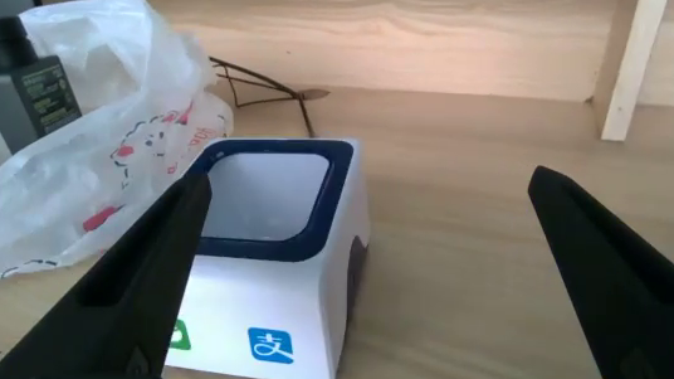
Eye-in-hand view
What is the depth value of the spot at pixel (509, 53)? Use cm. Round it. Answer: about 46 cm
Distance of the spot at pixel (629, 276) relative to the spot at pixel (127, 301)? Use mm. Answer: about 99 mm
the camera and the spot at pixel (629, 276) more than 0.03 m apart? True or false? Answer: true
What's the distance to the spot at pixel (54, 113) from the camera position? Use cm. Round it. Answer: about 37 cm
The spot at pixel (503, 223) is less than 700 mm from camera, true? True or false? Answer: true
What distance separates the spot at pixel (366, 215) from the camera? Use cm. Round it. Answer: about 25 cm
